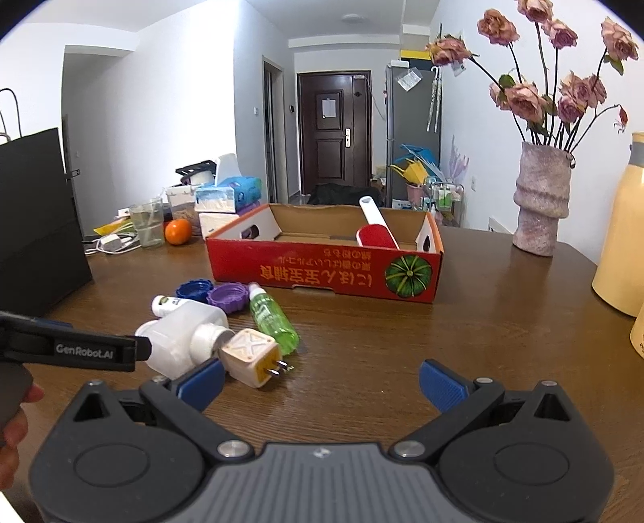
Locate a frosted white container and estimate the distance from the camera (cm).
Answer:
(181, 342), 25.3 cm

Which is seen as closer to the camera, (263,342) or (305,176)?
(263,342)

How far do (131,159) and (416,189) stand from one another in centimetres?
318.3

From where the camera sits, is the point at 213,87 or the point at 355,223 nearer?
the point at 355,223

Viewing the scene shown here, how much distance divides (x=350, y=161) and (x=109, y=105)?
3.722 m

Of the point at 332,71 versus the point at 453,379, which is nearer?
the point at 453,379

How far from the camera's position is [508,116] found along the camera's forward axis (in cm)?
106.5

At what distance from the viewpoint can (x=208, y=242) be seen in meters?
0.411

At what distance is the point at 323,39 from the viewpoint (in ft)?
10.961

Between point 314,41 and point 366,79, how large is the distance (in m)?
1.040

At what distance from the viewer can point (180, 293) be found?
37.8 centimetres

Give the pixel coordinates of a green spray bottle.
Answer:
(271, 318)

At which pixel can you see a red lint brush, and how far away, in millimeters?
[376, 233], 453 millimeters

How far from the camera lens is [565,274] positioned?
446 mm

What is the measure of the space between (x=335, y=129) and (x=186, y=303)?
4.788 meters

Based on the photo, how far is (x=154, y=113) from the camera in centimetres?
245.9

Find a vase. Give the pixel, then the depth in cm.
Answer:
[541,197], 47.0 cm

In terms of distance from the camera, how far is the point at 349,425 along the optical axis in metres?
0.217

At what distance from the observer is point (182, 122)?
2.491 metres

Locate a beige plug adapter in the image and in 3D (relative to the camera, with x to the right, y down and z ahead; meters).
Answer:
(251, 356), at (-0.061, 0.056, 0.246)

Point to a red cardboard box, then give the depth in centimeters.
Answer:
(322, 273), 38.8 centimeters

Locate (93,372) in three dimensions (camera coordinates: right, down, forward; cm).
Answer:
(-26.0, 9.3, 25.7)

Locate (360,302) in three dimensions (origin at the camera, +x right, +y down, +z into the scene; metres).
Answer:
(0.047, 0.016, 0.380)
